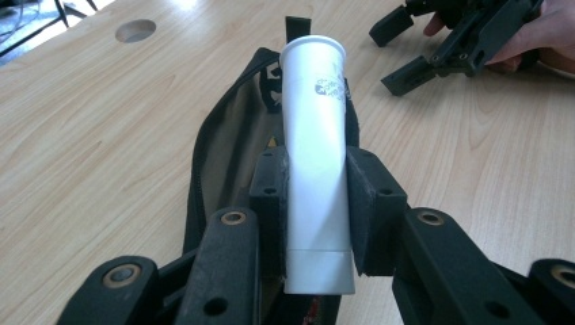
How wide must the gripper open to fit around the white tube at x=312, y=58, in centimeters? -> 1.9
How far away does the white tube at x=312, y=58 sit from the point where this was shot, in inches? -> 4.6
